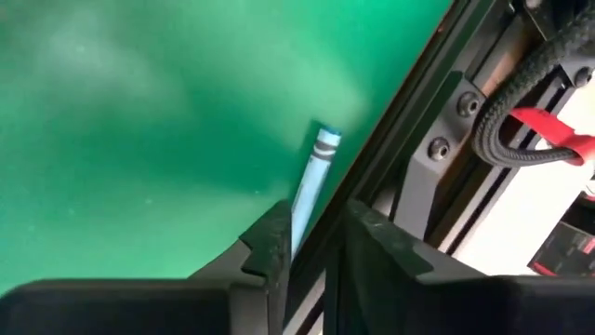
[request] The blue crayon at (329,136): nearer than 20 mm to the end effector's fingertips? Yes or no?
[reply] no
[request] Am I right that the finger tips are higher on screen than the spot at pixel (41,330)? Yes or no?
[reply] yes
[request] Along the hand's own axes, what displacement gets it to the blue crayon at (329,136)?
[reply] 3 mm right; 25 mm up; 20 mm forward
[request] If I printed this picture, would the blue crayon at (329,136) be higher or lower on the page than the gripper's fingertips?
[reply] higher
